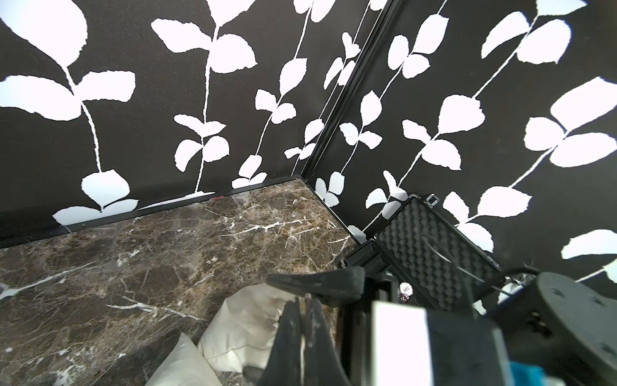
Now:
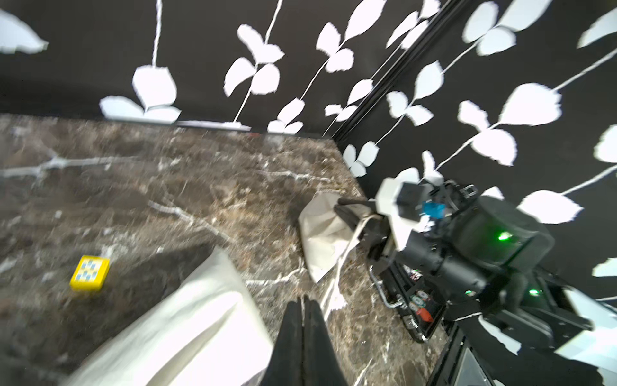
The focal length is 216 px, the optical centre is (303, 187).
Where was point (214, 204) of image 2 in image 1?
[178, 286]
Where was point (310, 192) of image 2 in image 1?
[282, 240]
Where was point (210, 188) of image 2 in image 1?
[173, 269]
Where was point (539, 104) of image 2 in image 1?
[466, 111]
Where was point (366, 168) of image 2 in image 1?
[338, 197]
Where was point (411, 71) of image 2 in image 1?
[354, 102]
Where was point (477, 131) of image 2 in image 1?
[423, 144]
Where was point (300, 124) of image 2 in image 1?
[264, 174]
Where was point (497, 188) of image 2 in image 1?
[455, 193]
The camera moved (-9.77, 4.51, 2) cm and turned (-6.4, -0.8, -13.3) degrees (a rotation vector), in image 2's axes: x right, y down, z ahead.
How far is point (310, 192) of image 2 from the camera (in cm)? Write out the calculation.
Match in image 1: (282, 240)
Lens distortion: small
Corrected for the turn = (282, 240) rotated by (6.4, 0.8, 13.3) degrees = (277, 209)
Parallax in x = 277 - 310 = -33 px
Pixels from centre = 277 - 303 = -26 px
Depth = (focal length * move right - pixels from centre * move ahead) / parallax = (216 * (-9.77) - (-26) * 2) / (-33) = (-2110.32 - (-52)) / (-33) = -2058.32 / (-33) = 62.4 cm
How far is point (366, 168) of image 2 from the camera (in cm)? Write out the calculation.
Match in image 1: (338, 197)
Lens distortion: small
Corrected for the turn = (338, 197) rotated by (6.4, 0.8, 13.3) degrees = (341, 181)
Parallax in x = 341 - 366 = -25 px
Pixels from centre = 341 - 303 = 38 px
Depth = (focal length * move right - pixels from centre * move ahead) / parallax = (216 * (-9.77) - 38 * 2) / (-25) = (-2110.32 - 76) / (-25) = -2186.32 / (-25) = 87.5 cm
